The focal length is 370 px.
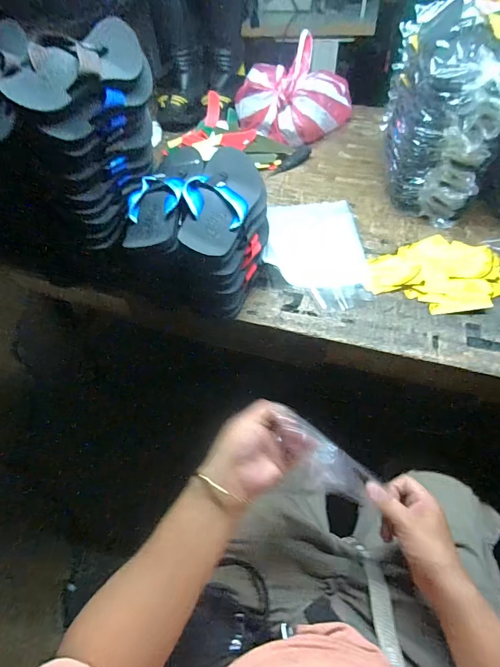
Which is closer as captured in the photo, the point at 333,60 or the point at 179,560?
the point at 179,560

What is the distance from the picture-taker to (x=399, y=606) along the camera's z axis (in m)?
0.468

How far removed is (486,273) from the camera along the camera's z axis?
0.615 metres

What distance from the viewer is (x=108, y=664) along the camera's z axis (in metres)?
0.328

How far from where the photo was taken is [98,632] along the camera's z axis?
0.335 m

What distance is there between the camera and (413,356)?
526mm

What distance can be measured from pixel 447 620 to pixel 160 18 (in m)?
1.310

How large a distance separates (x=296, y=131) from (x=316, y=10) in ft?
4.306

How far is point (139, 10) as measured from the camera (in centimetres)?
90.9

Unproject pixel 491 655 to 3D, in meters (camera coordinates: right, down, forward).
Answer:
(0.233, 0.310, 0.352)

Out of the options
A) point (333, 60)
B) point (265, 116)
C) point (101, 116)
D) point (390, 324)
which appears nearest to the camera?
point (101, 116)

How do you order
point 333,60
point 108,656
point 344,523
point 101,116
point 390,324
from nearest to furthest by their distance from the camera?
point 108,656
point 101,116
point 390,324
point 344,523
point 333,60

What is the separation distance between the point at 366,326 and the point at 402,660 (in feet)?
1.331

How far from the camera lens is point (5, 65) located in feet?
1.533

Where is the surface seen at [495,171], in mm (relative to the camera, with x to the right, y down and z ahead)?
(458, -301, 681)

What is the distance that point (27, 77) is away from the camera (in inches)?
16.94

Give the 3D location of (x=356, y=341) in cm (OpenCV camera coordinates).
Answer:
(15.7, 1.2, 54.1)

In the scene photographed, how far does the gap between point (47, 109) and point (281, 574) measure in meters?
0.656

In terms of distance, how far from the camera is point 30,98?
426 mm

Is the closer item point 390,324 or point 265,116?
point 390,324

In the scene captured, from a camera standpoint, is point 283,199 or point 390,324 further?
point 283,199

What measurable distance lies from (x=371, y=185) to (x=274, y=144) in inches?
9.92

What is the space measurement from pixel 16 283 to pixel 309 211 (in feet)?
1.790
